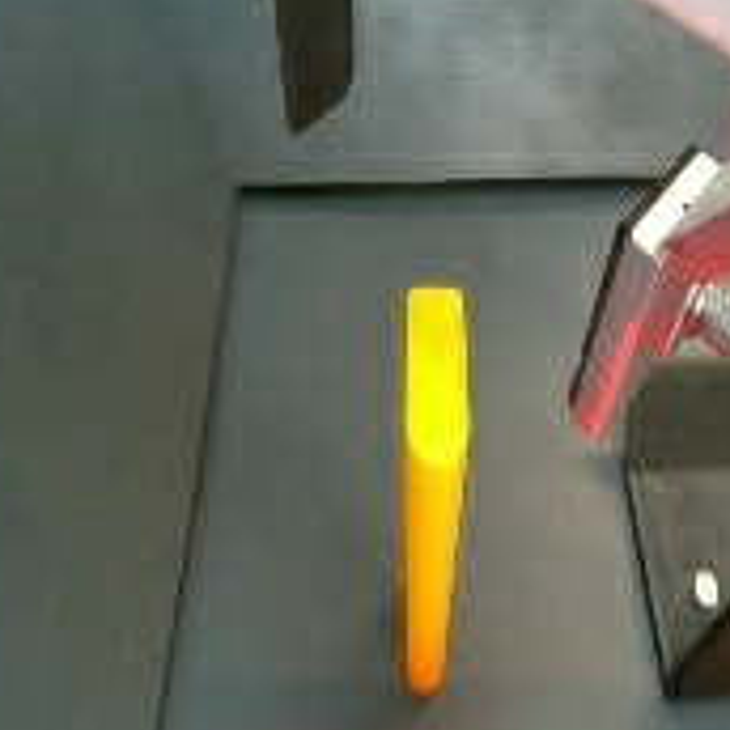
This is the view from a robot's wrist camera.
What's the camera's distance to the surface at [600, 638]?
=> Approximately 28.4cm.
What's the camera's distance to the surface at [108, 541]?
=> Approximately 27.7cm.
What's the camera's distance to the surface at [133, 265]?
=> Approximately 32.8cm.
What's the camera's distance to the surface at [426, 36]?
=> Approximately 38.5cm.
